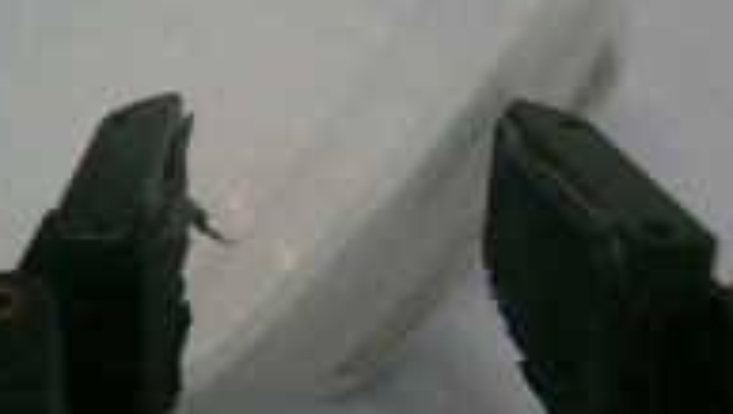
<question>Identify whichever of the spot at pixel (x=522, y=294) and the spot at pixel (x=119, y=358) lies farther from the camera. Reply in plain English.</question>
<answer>It's the spot at pixel (x=522, y=294).</answer>
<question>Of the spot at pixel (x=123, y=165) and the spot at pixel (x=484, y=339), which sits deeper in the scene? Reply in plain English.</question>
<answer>Looks like the spot at pixel (x=484, y=339).</answer>
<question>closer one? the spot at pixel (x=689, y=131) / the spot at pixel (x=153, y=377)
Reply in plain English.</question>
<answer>The spot at pixel (x=153, y=377) is in front.</answer>
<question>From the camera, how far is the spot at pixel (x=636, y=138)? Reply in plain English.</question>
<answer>17.4 cm.</answer>
